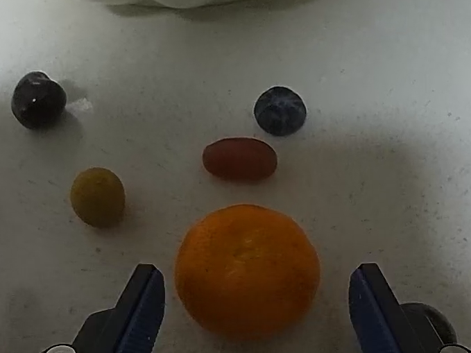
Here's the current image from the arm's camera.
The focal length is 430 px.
Say how far the small dark fruit @ (36, 98) is from the orange @ (248, 268). A rough figure will do. Reply in plain English.
=> I get 13 cm.
What gripper opening do I need for the orange @ (248, 268)? A rough figure will do. Reply in plain English.
=> 4 cm, roughly.
How far off is the small dark fruit @ (36, 98) from whoever took this picture? A rough figure will do. Reply in plain English.
=> Its depth is about 18 cm.
